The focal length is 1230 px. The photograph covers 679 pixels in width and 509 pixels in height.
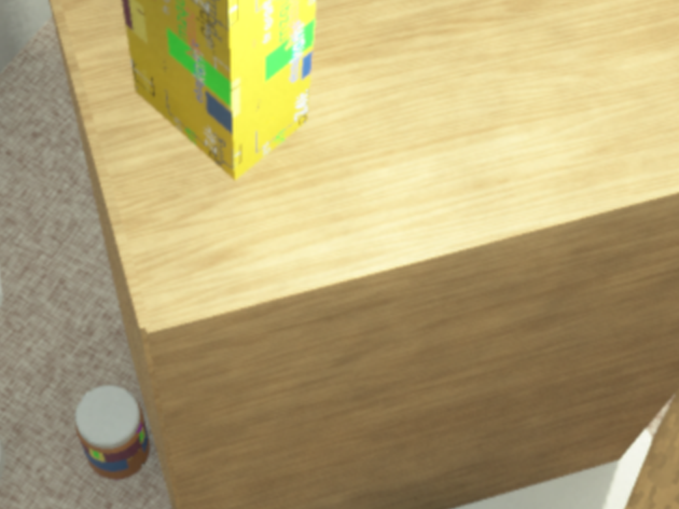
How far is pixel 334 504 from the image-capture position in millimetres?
1121

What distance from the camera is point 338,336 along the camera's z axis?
0.774 meters

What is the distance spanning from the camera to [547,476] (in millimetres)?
1280

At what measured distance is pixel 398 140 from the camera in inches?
29.53

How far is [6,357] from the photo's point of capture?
4.352 feet

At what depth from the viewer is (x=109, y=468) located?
1233 millimetres

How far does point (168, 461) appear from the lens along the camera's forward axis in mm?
890
